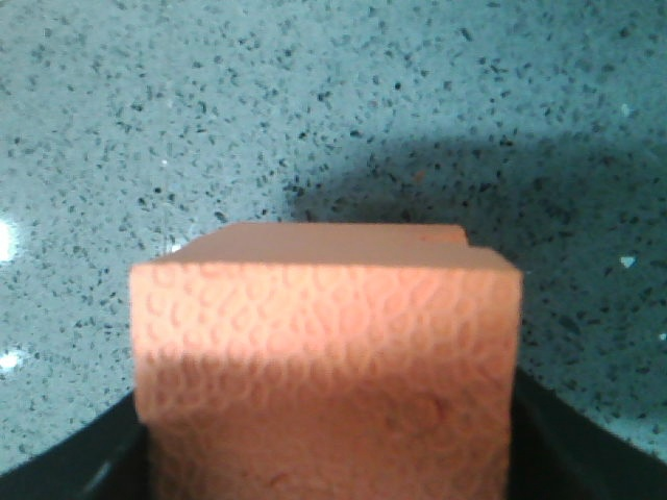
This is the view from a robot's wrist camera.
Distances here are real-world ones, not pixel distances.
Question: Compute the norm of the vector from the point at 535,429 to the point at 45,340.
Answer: 17.0 cm

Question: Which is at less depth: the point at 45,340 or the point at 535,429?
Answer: The point at 535,429

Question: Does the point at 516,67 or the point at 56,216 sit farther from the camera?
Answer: The point at 56,216

